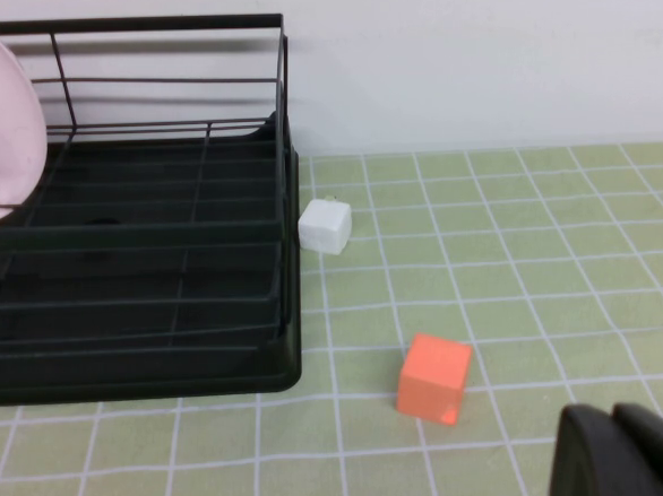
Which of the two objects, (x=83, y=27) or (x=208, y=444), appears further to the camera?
(x=83, y=27)

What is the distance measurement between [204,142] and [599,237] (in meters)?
0.371

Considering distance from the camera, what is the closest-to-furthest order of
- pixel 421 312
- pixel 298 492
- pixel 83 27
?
pixel 298 492 → pixel 421 312 → pixel 83 27

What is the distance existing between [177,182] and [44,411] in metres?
0.244

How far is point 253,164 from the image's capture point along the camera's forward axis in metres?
0.638

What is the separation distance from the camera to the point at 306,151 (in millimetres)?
705

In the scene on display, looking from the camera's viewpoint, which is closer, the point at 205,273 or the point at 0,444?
the point at 0,444

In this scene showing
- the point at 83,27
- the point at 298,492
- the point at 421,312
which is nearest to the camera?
the point at 298,492

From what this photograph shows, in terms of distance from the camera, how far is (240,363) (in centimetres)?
43.8

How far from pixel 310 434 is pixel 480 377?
125 millimetres

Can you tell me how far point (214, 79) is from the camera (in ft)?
2.132

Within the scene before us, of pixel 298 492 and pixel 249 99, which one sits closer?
pixel 298 492

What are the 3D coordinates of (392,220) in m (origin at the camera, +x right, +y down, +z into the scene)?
(0.053, -0.024, 0.603)

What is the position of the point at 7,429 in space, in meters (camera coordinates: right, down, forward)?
(-0.197, 0.111, 0.418)

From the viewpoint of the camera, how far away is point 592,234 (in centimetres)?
59.7

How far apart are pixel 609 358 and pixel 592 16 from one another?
33.1cm

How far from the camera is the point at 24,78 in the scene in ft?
1.617

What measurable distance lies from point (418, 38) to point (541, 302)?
0.272 m

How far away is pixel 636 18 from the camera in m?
0.645

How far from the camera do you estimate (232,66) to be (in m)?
0.645

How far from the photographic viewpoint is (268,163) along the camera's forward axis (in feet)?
2.102

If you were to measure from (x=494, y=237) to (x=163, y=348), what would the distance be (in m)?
0.301

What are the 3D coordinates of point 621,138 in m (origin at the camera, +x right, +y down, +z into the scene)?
(0.303, -0.114, 0.726)
